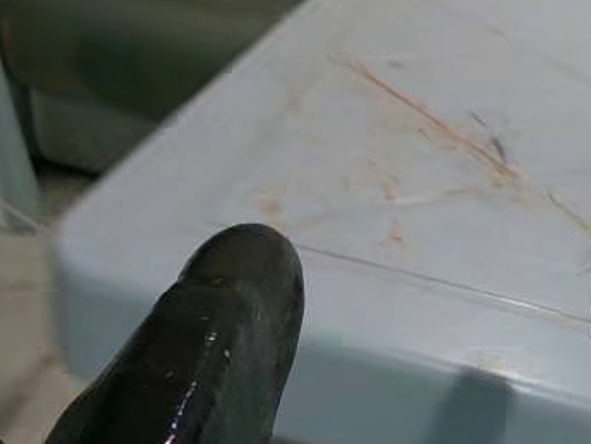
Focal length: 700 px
Need depth of the spot at (299, 140) from the camera. Round it. Reply in plain English.
Answer:
The spot at (299, 140) lies at roughly 26 centimeters from the camera.
In this picture, how far from the camera is the spot at (14, 181)? Round it. Reply in plain English.
Answer:
From the lens, the spot at (14, 181) is about 130 centimeters away.
how far away is the spot at (301, 125) from the camera in this shot
Round it. Reply in plain English.
Answer:
The depth of the spot at (301, 125) is 27 centimeters.
